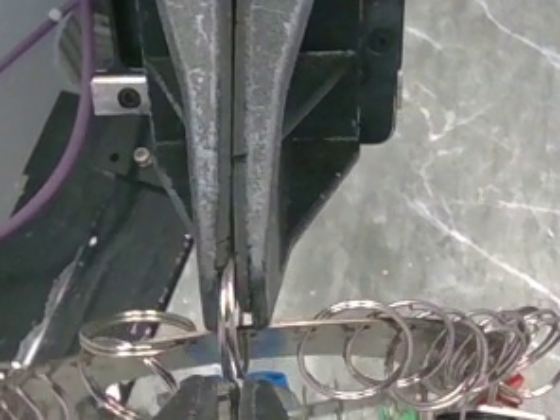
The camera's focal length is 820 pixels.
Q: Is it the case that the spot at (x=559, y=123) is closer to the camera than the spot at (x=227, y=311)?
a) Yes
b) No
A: b
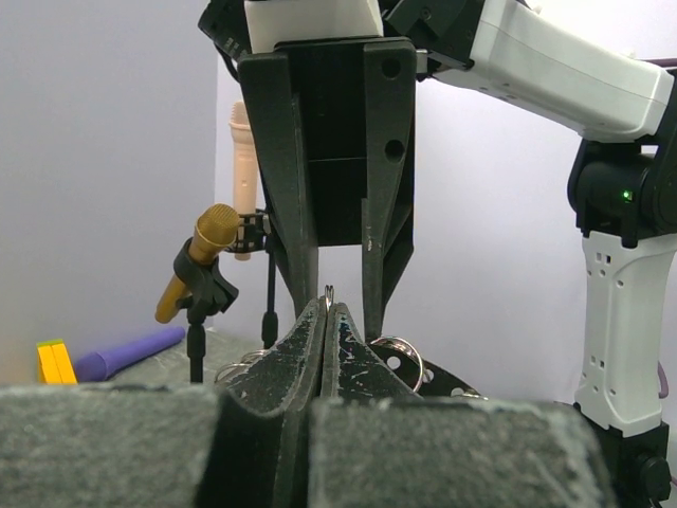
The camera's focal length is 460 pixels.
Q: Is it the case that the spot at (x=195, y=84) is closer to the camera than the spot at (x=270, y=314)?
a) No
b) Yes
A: a
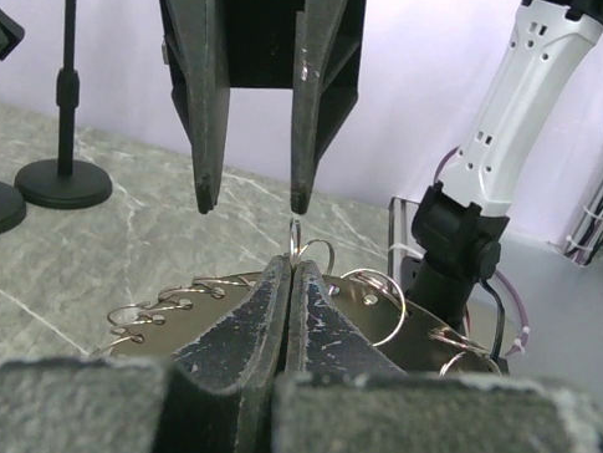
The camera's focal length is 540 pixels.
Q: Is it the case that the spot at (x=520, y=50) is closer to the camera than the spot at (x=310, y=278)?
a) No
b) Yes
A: a
